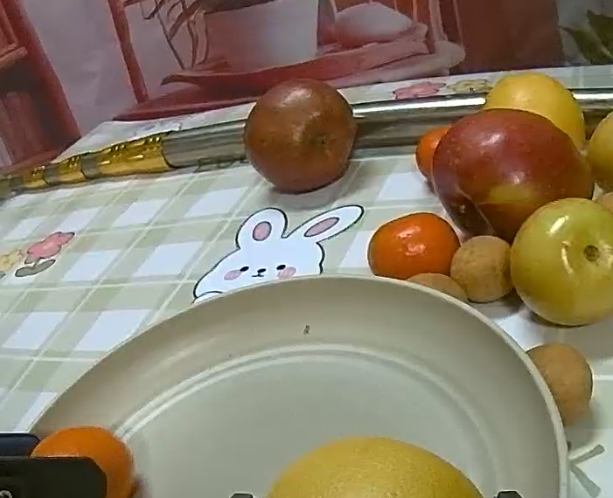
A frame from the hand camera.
Estimate, in the real 3D scene, the distance from the dark red-brown fruit at (300, 136) to the spot at pixel (270, 340). Measure in centimeters. Return JSON. -> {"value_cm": 14.6}
Check which of the spot at pixel (342, 468) and the spot at pixel (505, 246) is farther from the camera. Return JSON. -> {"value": "spot at pixel (505, 246)"}
Estimate how far from the lens the spot at pixel (229, 341) is. Measure in centimeters. Return JSON. -> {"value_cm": 27.0}
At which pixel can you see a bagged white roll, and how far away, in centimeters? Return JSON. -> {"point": null, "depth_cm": null}
